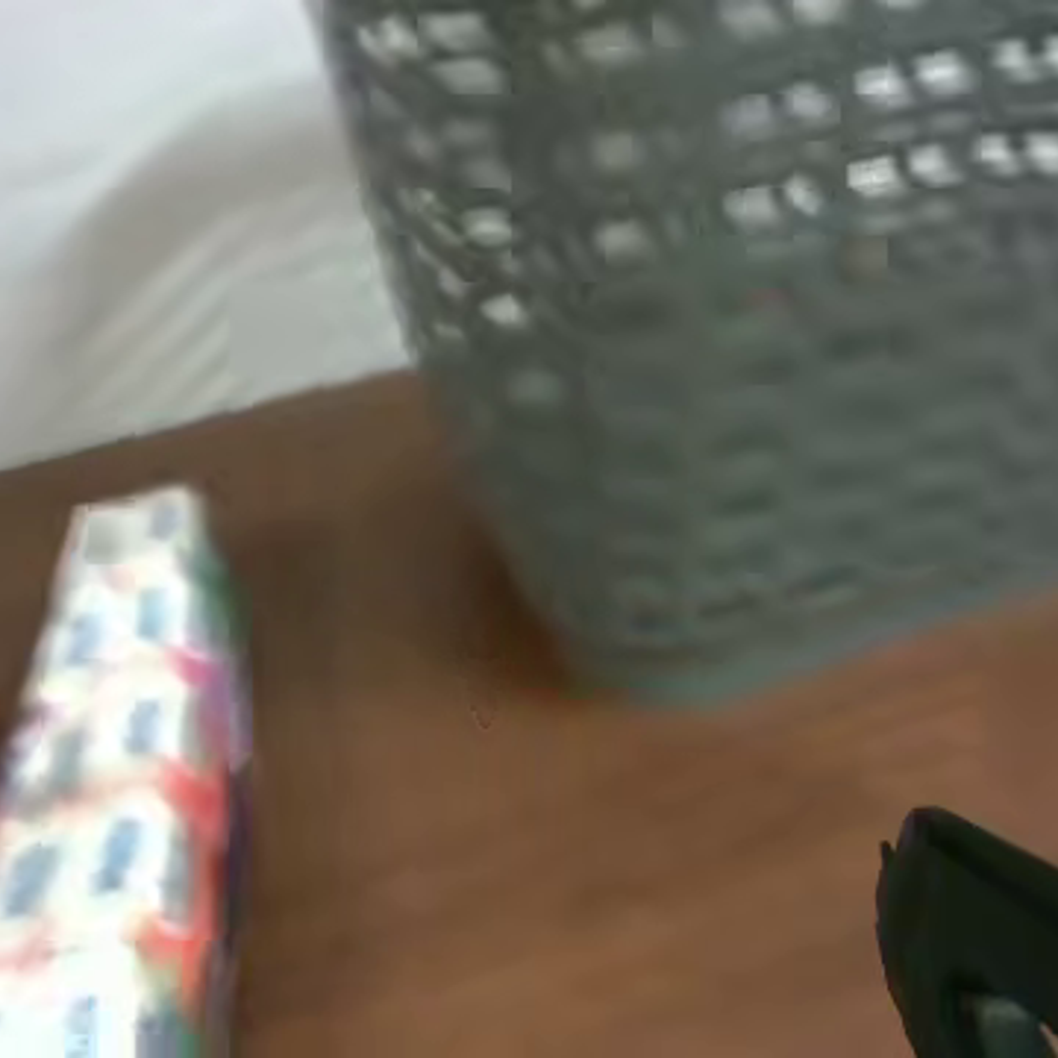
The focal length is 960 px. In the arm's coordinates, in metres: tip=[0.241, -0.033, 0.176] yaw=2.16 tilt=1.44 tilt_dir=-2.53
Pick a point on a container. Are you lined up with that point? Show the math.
Container: pixel (859, 351)
Where the gripper would land if it went straight down: below the picture
Gap right in the picture ≈ 0.119 m
Gap up in the picture ≈ 0.190 m
Picture right, in the arm's axes = (cos(yaw), sin(yaw)) = (cos(2.16), sin(2.16)) = (-0.556, 0.831)
Picture up, in the arm's axes = (-sin(yaw), cos(yaw)) = (-0.831, -0.556)
Move = gap right × picture right + gap up × picture up = 0.119 × (-0.556, 0.831) + 0.190 × (-0.831, -0.556) = (-0.224, -0.007) m
Goal = tip + move = (0.241, -0.033) + (-0.224, -0.007) = (0.017, -0.040) m
Length of the move = √((-0.224)² + (-0.007)²) = 0.224 m
Lined up (within 0.02 m)? 0.224 ≥ 0.02, so no
